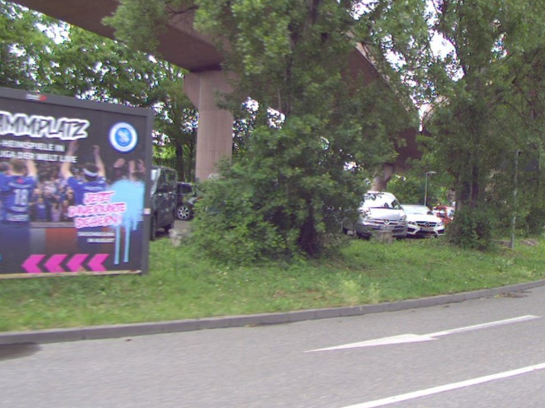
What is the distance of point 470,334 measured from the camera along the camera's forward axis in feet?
25.4

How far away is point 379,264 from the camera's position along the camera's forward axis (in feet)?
45.8

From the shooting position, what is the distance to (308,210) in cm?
1283

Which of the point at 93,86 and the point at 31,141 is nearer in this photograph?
the point at 31,141

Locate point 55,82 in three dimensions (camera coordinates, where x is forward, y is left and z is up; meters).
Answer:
(36.49, 13.08, 7.02)

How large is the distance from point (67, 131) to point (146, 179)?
57.7 inches

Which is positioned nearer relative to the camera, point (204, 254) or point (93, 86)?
point (204, 254)

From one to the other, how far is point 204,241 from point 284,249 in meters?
1.75

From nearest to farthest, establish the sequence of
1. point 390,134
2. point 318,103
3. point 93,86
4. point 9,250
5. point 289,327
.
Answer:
1. point 289,327
2. point 9,250
3. point 318,103
4. point 390,134
5. point 93,86

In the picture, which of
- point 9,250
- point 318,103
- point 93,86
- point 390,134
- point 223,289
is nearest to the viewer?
point 9,250

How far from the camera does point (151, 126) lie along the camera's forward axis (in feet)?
33.8

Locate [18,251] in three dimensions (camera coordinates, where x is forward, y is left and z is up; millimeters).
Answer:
(9096, 3835, -706)

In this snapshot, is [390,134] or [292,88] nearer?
[292,88]

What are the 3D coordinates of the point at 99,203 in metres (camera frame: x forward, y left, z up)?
(9.82, 2.83, 0.01)

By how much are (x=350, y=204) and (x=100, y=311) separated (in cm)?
577

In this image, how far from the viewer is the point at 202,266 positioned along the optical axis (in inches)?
431

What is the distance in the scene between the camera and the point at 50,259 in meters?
9.35

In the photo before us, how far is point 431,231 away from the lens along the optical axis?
23778mm

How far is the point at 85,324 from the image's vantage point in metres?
7.24

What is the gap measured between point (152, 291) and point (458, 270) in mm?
7853

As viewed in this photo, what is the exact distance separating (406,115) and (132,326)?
7.42 metres

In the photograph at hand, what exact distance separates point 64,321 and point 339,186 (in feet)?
19.7

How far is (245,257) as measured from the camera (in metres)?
11.8
